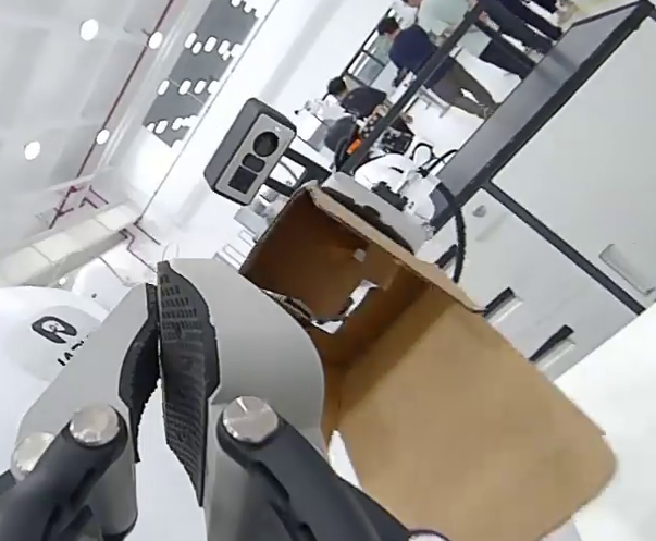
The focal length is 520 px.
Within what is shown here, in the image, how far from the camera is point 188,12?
677.4cm

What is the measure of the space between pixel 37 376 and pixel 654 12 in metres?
1.111

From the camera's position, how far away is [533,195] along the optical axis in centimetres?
109.9

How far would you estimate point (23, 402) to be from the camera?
1.014 ft

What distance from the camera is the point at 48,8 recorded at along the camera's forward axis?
469.6 centimetres

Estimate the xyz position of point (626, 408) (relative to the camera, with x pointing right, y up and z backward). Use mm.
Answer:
(351, -166, -698)

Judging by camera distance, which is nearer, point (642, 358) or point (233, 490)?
point (233, 490)

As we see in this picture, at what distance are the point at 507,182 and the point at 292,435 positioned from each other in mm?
1087

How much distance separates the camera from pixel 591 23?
1.187 m

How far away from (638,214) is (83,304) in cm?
102.0

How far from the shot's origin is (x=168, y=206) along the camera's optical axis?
6.819 metres

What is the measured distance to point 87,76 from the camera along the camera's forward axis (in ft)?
19.249

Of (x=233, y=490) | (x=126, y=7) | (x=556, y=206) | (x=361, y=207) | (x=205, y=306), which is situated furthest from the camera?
(x=126, y=7)

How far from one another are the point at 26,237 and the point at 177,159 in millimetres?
2292

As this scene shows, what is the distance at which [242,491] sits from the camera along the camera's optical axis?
79 millimetres

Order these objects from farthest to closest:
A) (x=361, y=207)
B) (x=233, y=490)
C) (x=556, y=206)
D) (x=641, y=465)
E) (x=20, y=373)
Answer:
(x=556, y=206), (x=641, y=465), (x=20, y=373), (x=361, y=207), (x=233, y=490)

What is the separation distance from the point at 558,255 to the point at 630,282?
0.139 meters

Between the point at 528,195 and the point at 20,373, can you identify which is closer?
the point at 20,373

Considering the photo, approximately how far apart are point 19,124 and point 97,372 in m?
6.253

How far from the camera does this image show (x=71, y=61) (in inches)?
214.68

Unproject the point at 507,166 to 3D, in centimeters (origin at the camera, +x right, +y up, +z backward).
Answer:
(32.7, 19.8, -108.8)

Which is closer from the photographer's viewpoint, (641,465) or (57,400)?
(57,400)

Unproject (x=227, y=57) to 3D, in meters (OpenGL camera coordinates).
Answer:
(-1.369, 2.868, -6.966)
